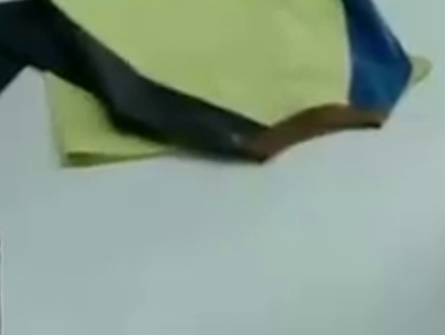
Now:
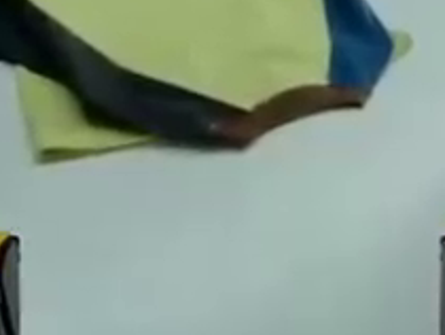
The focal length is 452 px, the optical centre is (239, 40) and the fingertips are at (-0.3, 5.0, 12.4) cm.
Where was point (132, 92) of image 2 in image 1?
[158, 103]
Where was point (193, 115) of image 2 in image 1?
[216, 128]
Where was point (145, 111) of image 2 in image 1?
[169, 121]
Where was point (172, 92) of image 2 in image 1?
[196, 104]
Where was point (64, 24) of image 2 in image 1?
[92, 34]
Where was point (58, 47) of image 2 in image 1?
[86, 56]
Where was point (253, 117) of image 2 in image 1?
[274, 133]
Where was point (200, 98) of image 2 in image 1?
[223, 112]
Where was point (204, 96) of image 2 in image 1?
[227, 110]
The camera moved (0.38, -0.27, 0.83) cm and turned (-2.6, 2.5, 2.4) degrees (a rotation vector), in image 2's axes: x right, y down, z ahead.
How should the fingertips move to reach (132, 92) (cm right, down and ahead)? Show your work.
In image 1: (158, 103)
Lens distortion: small
Corrected for the turn = (158, 103) rotated by (2.6, -2.5, -2.4) degrees = (140, 86)
Shift in x = 140 - 132 = 8 px, too small to triangulate
Depth by eye: about 29.9 cm
Right of the camera: about -7.3 cm
Down from the camera: about 3.6 cm
Offset = (right, down, depth) - fingertips = (-7.3, 3.6, 29.9) - (-0.3, 5.0, 12.4) = (-7.0, -1.4, 17.5) cm
Would the fingertips close on that exact spot? no
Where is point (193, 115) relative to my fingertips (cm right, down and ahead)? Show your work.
In image 1: (216, 128)
Lens distortion: small
Corrected for the turn = (216, 128) rotated by (2.6, -2.5, -2.4) degrees = (200, 108)
Shift in x = 200 - 193 = 7 px, too small to triangulate
Depth by eye: about 29.6 cm
Right of the camera = (x - centre x) * depth / focal length = (193 - 239) * 29.6 / 452 = -3.0 cm
Down from the camera = (y - centre y) * depth / focal length = (115 - 40) * 29.6 / 452 = 4.9 cm
Offset = (right, down, depth) - fingertips = (-3.0, 4.9, 29.6) - (-0.3, 5.0, 12.4) = (-2.7, -0.1, 17.2) cm
Would the fingertips close on that exact spot? no
